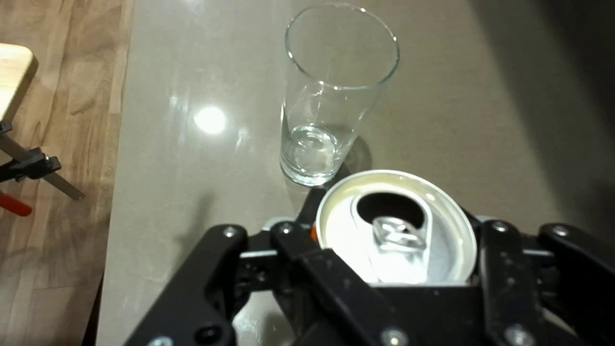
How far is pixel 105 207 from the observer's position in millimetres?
1202

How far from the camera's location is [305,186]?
34.8 centimetres

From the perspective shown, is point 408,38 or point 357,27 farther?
point 408,38

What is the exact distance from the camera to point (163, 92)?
0.371 metres

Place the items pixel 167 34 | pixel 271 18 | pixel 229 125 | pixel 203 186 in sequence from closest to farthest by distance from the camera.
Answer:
pixel 203 186, pixel 229 125, pixel 167 34, pixel 271 18

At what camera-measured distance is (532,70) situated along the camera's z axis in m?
0.460

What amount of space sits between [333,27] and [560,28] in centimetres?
44.1

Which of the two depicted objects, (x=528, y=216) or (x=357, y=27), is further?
(x=528, y=216)

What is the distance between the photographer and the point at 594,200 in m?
0.386

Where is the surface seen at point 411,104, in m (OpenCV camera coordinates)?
(0.118, -0.080, 0.409)

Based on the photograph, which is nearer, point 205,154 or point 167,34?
point 205,154

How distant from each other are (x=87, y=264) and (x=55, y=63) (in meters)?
0.842

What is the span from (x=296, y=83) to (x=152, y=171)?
0.185 meters

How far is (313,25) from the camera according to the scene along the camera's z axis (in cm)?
24.1

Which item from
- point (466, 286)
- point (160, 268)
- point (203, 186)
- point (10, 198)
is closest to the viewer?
point (466, 286)

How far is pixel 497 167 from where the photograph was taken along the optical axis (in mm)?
387

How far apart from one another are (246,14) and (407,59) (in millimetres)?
207

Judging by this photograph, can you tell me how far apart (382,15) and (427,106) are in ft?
0.487

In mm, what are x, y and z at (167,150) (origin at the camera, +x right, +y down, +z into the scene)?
(-138, -22, 343)

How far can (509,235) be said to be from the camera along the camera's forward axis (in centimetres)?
10.7

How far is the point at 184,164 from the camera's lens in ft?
1.114

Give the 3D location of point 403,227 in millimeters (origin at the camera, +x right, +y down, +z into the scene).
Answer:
(39, 22, 146)

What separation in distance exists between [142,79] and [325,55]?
0.214 metres
